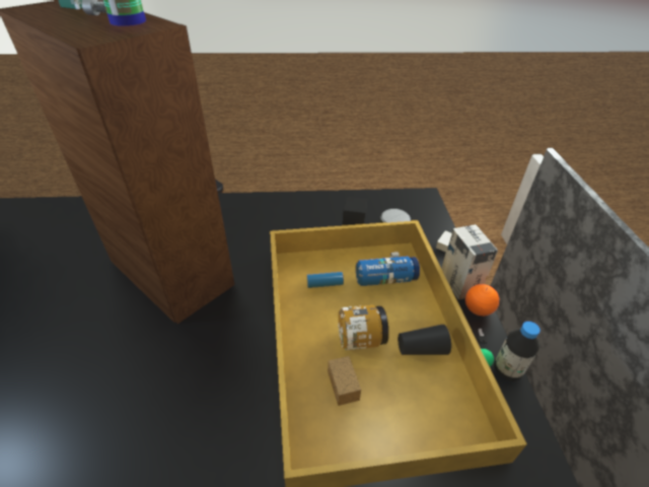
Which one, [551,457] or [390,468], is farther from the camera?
[551,457]

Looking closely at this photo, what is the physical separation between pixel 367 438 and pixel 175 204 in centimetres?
56.5

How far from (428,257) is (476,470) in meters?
0.480

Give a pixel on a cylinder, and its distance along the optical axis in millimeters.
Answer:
[325,279], 1015 millimeters

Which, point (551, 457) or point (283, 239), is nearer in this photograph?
point (551, 457)

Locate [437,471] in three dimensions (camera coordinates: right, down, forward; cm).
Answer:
(19.5, 39.2, 71.1)

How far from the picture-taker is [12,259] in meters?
1.096

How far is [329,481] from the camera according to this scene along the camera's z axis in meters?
0.674

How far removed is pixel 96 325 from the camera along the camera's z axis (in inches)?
37.06

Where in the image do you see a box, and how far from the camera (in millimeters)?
(344,380), 797 millimeters

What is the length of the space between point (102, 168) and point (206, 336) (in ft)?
1.341

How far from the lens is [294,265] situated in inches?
43.01

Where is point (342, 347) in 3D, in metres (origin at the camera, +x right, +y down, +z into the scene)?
(0.039, 0.227, 0.904)

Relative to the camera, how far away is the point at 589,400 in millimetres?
1163

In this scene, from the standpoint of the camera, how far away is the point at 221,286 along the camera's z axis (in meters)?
1.005

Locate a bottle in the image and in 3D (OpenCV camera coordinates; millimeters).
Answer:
(517,352), at (372, 210, 796)

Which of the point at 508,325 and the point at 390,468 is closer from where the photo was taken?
the point at 390,468

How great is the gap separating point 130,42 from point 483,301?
0.839 m

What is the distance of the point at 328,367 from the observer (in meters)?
0.846

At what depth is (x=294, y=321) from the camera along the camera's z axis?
955 mm
